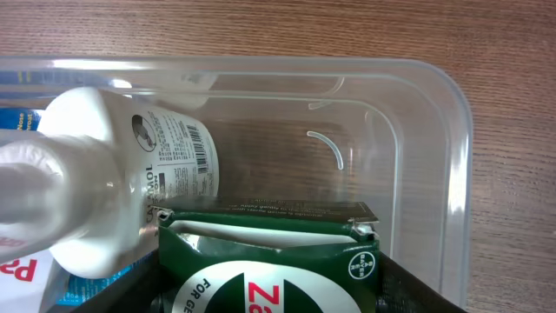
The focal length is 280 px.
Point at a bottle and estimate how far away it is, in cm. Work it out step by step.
Location: (122, 155)
Edges: (109, 92), (109, 275)
Size in the image = 275 - 92 = 183 px
True size ≈ 6.0 cm
Depth = focal length * true size / size in the image = 280 * 6.0 / 183 = 9.2 cm
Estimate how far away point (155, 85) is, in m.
0.19
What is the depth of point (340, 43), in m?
0.18
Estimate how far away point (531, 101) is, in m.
0.17
